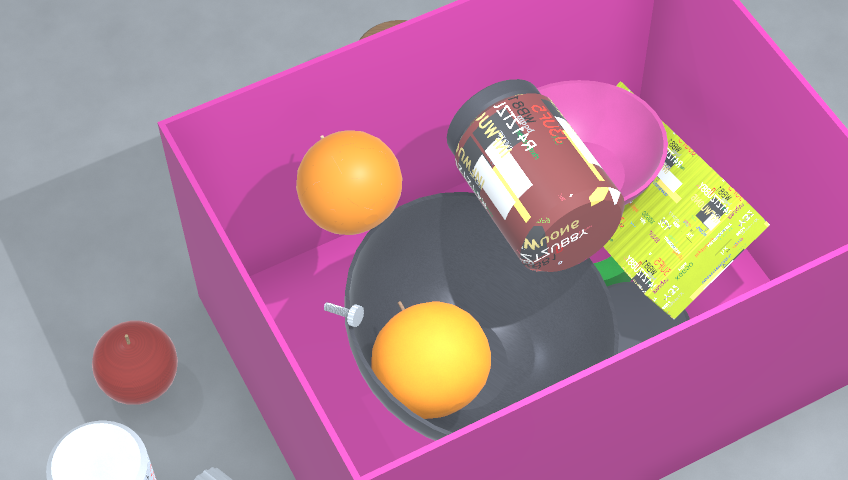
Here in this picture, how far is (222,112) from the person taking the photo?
3.733 ft

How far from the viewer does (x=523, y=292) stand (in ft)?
4.017

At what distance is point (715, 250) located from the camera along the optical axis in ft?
3.795

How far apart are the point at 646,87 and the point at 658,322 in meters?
0.223

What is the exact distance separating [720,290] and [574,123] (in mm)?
176

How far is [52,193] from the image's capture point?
135.8cm

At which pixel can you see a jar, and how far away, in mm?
(534,176), 1091 mm

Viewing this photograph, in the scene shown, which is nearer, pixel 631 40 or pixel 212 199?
pixel 212 199

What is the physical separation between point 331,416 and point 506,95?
280 mm

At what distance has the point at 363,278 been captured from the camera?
1.170m

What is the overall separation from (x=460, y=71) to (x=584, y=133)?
4.12 inches

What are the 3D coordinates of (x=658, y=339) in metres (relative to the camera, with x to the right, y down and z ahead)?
(0.143, 0.060, 1.022)

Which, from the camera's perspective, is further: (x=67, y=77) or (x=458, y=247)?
(x=67, y=77)

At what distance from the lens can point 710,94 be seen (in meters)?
1.263

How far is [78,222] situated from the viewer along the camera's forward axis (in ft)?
4.404

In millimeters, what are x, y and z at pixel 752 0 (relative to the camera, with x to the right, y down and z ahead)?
(286, -208, 1462)

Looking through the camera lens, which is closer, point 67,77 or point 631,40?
point 631,40

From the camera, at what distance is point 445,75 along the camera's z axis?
4.034ft
